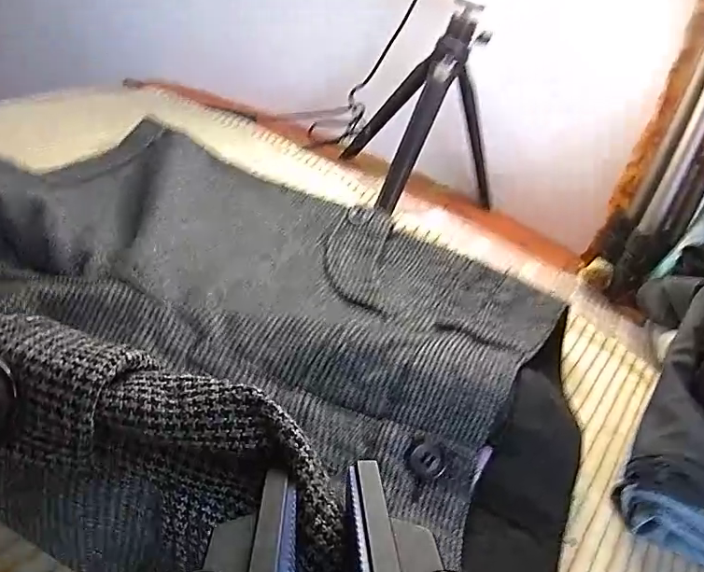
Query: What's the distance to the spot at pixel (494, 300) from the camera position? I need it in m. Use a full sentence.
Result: The distance between the lens and the spot at pixel (494, 300) is 0.358 m.
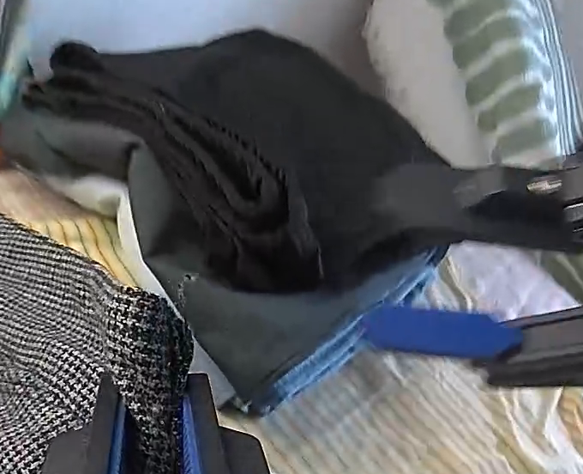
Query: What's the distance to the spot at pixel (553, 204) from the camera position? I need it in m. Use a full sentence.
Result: The distance between the lens and the spot at pixel (553, 204) is 0.112 m.
